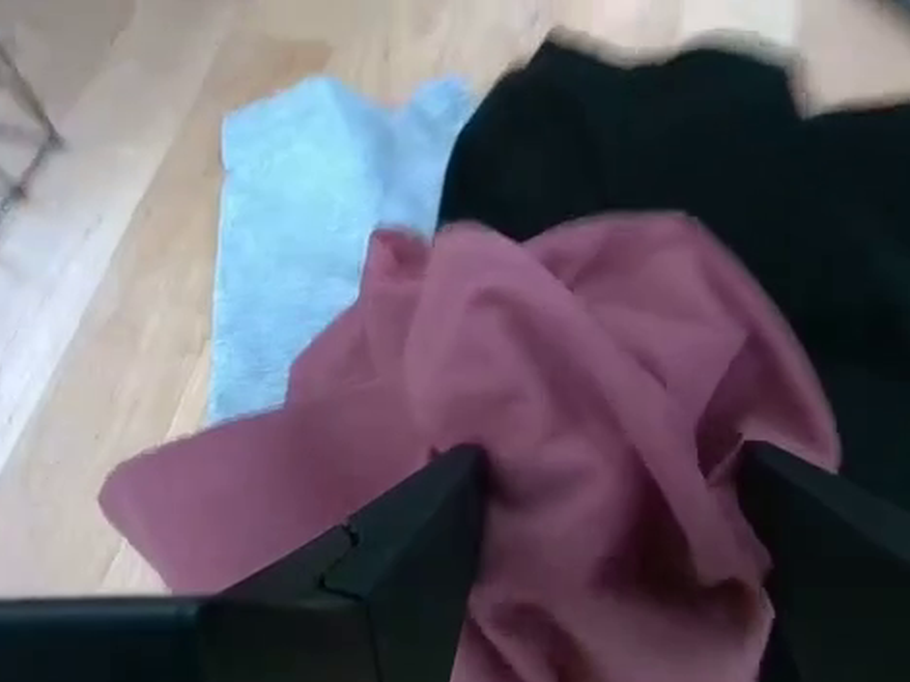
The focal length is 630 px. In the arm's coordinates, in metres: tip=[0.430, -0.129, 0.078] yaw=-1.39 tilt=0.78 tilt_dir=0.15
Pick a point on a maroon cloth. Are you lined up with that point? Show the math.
Maroon cloth: at (584, 348)
Spot straight below the gripper: (605, 463)
Error right in the image ~ -0.004 m
Error up in the image ~ 0.016 m
Image right, in the arm's axes = (cos(yaw), sin(yaw)) = (cos(-1.39), sin(-1.39)) = (0.180, -0.984)
Image up, in the arm's axes = (-sin(yaw), cos(yaw)) = (0.984, 0.180)
Move = error right * image right + error up * image up = -0.004 * (0.180, -0.984) + 0.016 * (0.984, 0.180) = (0.015, 0.007) m
Target = tip + move = (0.430, -0.129) + (0.015, 0.007) = (0.445, -0.122) m
Length of the move = sqrt(0.015**2 + 0.007**2) = 0.017 m
Lined up (within 0.02 m)? 0.017 < 0.02, so yes
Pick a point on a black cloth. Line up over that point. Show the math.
Black cloth: at (866, 205)
Spot straight below the gripper: (605, 463)
Error right in the image ~ 0.074 m
Error up in the image ~ 0.074 m
Image right, in the arm's axes = (cos(yaw), sin(yaw)) = (cos(-1.39), sin(-1.39)) = (0.180, -0.984)
Image up, in the arm's axes = (-sin(yaw), cos(yaw)) = (0.984, 0.180)
Move = error right * image right + error up * image up = 0.074 * (0.180, -0.984) + 0.074 * (0.984, 0.180) = (0.086, -0.059) m
Target = tip + move = (0.430, -0.129) + (0.086, -0.059) = (0.516, -0.188) m
Length of the move = sqrt(0.086**2 + (-0.059)**2) = 0.104 m
Lined up to begin with (within 0.02 m)? 0.104 >= 0.02, so no
